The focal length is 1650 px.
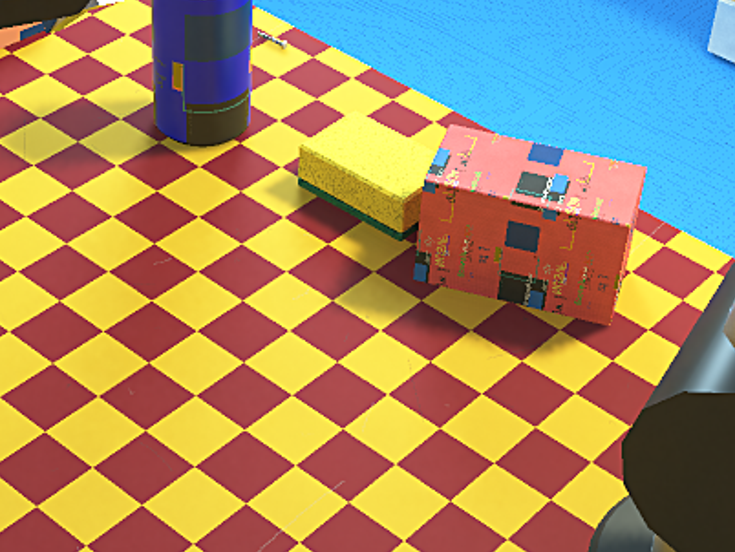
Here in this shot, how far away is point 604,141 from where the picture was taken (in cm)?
228.3

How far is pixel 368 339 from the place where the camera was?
0.981 meters

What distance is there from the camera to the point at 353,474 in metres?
0.897

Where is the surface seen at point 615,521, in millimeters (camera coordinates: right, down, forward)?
(125, 124, 835)

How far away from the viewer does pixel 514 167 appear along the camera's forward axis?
3.247ft

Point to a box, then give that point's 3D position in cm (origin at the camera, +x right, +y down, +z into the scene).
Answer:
(527, 223), at (9.4, -3.1, 97.2)

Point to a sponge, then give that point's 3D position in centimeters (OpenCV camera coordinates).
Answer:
(368, 172), at (0.1, -6.6, 105.1)

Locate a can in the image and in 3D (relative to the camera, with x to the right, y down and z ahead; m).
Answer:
[202,44], at (-0.106, -0.149, 1.062)

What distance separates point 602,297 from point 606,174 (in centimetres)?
7.3

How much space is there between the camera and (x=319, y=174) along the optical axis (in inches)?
42.19

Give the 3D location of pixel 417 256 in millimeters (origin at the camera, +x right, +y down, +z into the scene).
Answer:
(31, -12, 1012)

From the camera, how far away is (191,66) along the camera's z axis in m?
1.073

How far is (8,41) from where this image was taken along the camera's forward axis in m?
1.197

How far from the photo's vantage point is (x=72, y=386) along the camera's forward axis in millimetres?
936
